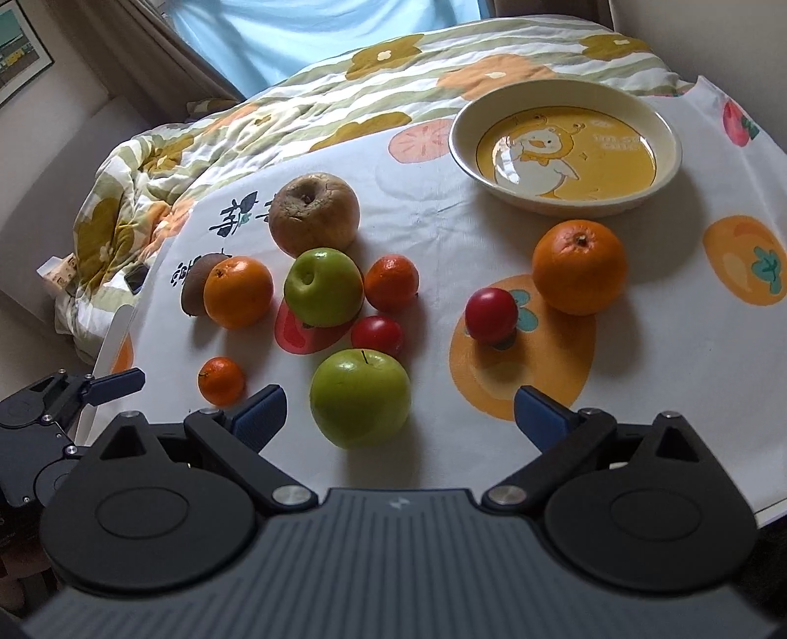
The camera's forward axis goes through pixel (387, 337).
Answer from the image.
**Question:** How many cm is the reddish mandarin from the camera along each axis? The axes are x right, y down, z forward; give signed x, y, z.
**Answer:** (-0.4, -1.2, 22.8)

